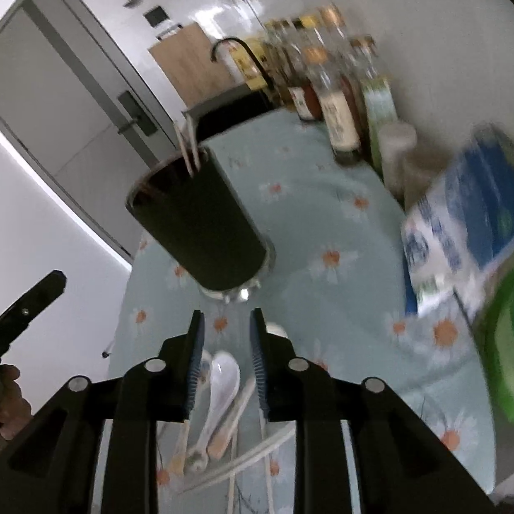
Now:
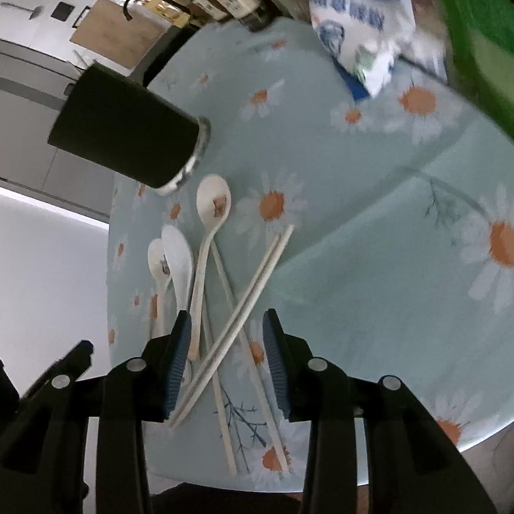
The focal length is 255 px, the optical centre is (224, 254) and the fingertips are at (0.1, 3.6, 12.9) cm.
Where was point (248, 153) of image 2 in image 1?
[308, 313]
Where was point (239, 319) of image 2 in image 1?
[268, 447]
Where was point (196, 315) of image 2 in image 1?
[229, 431]
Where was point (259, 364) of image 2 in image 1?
[273, 475]
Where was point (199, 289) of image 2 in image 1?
[239, 414]
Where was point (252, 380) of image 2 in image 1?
[265, 485]
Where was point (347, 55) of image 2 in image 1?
[419, 276]
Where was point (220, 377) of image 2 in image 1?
[236, 477]
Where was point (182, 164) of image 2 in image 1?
[241, 282]
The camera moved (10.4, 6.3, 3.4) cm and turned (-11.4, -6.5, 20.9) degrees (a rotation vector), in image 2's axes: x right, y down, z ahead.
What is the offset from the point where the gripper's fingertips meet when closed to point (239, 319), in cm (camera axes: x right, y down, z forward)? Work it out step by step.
In image 1: (268, 447)
Lens distortion: too large to triangulate
Depth ≈ 17.0 cm
Right of the camera = (x - centre x) × depth / focal length = (239 - 224) × 17.0 / 255 = 1.0 cm
Down from the camera = (y - centre y) × depth / focal length = (319 - 254) × 17.0 / 255 = 4.3 cm
From the fingertips = (right, down, depth) - fingertips = (1.0, 4.3, 17.0) - (0.1, 3.6, 12.9) = (0.9, 0.7, 4.1) cm
Would the fingertips close on that exact spot? no
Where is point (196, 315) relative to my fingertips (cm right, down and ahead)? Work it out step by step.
In image 1: (229, 431)
Lens distortion: too large to triangulate
Depth ≈ 19.5 cm
Right of the camera = (x - centre x) × depth / focal length = (196 - 224) × 19.5 / 255 = -2.1 cm
Down from the camera = (y - centre y) × depth / focal length = (315 - 254) × 19.5 / 255 = 4.7 cm
From the fingertips = (right, down, depth) - fingertips = (-2.1, 4.7, 19.5) - (0.1, 3.6, 12.9) = (-2.2, 1.1, 6.6) cm
Would the fingertips close on that exact spot? no
